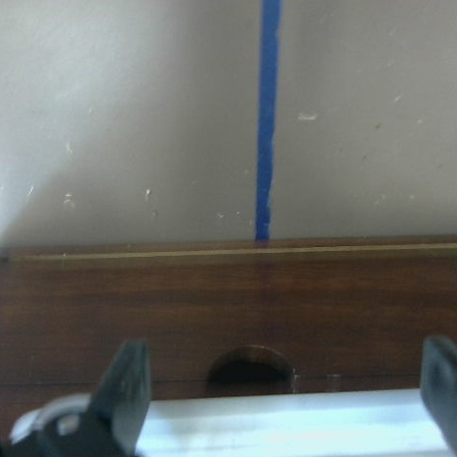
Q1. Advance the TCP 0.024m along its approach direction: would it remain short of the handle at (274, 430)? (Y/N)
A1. Y

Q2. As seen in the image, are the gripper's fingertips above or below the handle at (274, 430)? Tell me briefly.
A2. The gripper's fingertips appear above the handle at (274, 430) in the image.

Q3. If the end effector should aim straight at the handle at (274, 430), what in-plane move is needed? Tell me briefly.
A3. 0.002m to the left and 0.060m down to line up with the handle at (274, 430).

